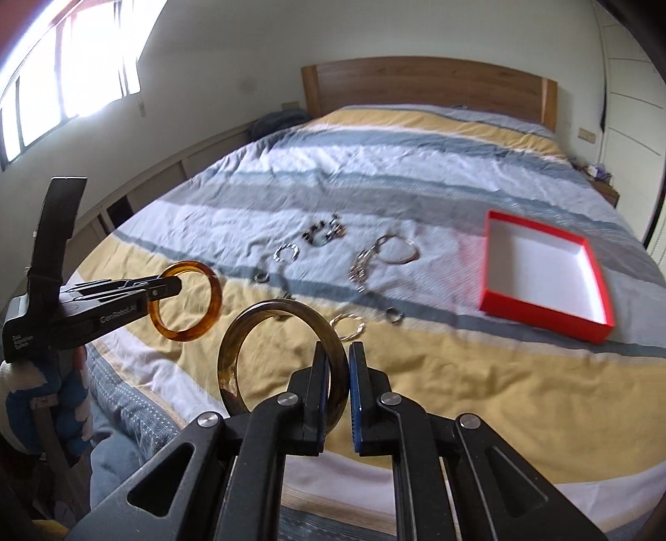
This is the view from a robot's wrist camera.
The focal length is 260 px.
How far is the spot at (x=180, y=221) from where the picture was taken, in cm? 57.6 cm.
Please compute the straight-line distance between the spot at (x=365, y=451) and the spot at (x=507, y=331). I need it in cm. 27.4 cm.
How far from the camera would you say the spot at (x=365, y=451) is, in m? 0.065 m.
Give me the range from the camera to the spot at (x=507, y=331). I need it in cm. 25.8 cm.
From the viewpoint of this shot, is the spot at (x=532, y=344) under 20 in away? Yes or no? Yes.
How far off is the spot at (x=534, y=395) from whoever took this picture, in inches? 7.5 in.
